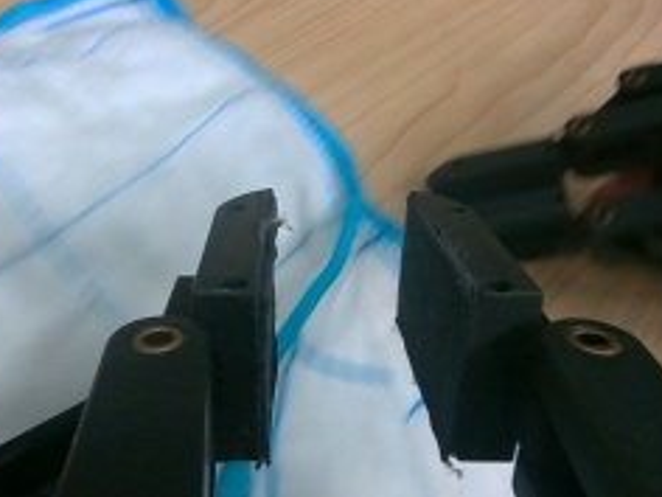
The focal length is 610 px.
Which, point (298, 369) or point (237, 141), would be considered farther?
point (237, 141)

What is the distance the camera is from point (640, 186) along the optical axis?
19.1 centimetres

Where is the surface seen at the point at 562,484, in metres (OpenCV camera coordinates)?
(0.025, 0.025, 0.069)

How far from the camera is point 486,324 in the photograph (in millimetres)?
77

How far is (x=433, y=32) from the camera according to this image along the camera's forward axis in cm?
26.1

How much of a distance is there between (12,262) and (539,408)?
5.06 inches

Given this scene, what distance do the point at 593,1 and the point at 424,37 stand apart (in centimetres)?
11.3

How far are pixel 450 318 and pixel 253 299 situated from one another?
27 millimetres

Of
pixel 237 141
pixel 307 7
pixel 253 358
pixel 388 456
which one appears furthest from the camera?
pixel 307 7

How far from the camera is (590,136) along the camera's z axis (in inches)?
7.07

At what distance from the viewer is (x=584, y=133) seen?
0.181m

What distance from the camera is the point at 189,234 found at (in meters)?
0.170

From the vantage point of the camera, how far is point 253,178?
18.6 cm

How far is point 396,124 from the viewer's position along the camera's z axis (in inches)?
8.92

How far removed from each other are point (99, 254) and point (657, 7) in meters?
0.317

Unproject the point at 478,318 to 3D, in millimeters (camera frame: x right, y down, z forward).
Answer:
(18, 9, 77)

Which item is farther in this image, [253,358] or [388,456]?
[388,456]

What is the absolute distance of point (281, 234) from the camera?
184 millimetres

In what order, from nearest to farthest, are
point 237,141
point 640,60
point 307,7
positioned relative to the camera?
point 237,141
point 307,7
point 640,60

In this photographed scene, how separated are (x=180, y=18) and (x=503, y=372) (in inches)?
7.28

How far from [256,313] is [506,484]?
4.79 inches

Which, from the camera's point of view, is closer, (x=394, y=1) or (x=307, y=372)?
(x=307, y=372)

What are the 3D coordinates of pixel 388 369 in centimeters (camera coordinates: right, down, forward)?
(1.6, 3.4, 17.6)
